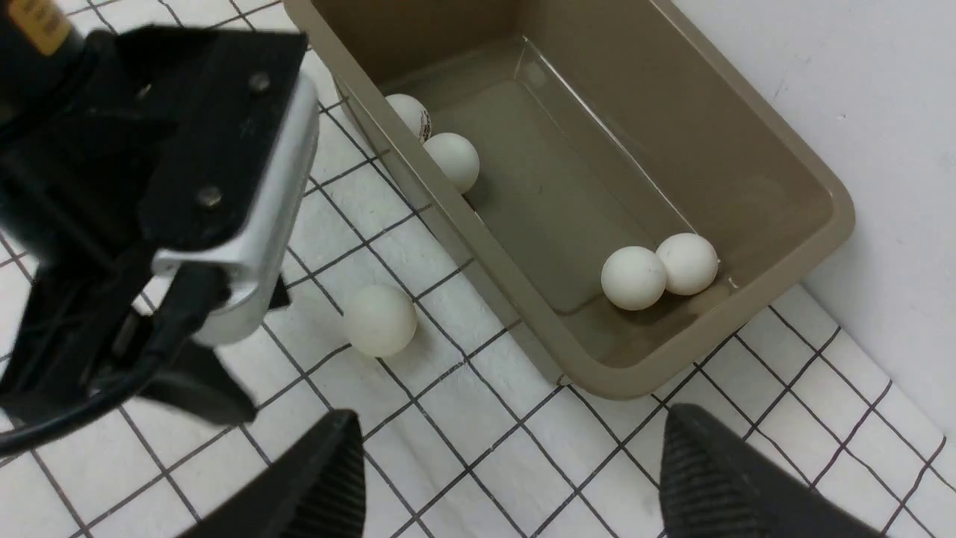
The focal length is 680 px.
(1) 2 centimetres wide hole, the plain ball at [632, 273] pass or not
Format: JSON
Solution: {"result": false}
